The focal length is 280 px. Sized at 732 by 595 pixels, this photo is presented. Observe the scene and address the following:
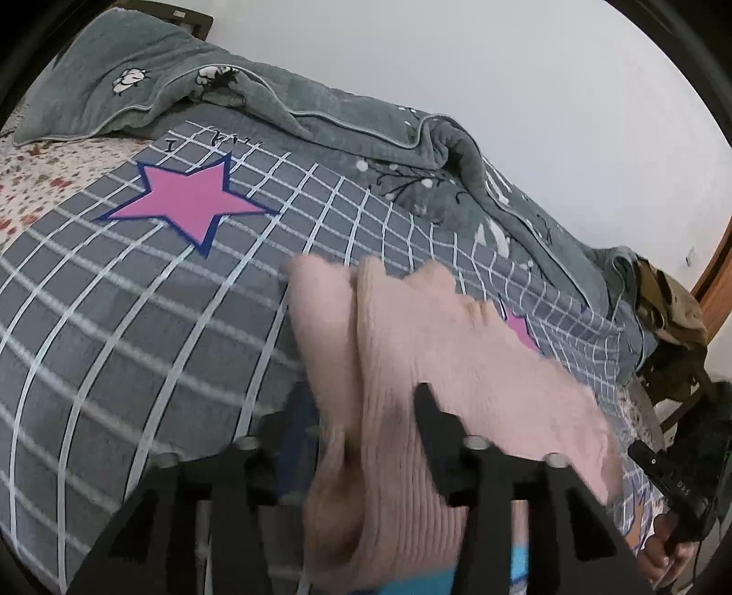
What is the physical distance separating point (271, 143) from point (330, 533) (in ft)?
1.387

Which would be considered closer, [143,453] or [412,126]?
[143,453]

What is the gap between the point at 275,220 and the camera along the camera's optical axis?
0.263 m

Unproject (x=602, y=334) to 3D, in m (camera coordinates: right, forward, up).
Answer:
(0.576, 0.490, -0.038)

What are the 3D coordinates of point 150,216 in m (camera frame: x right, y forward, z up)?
(-0.180, 0.179, 0.087)

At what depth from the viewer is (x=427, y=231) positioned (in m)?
0.431

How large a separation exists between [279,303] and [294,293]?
1.05 inches

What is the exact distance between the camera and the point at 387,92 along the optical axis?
0.619 m

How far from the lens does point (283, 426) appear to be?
0.261ft

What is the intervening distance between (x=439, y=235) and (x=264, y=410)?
395 mm

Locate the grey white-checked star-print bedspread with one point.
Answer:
(114, 320)

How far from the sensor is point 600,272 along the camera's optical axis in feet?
1.915

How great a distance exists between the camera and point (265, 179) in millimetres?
294

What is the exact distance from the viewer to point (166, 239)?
0.172 meters

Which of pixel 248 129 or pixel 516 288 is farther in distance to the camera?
pixel 516 288

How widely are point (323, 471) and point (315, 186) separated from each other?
33.0 cm

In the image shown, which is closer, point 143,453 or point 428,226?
point 143,453

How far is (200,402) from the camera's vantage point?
11.6cm
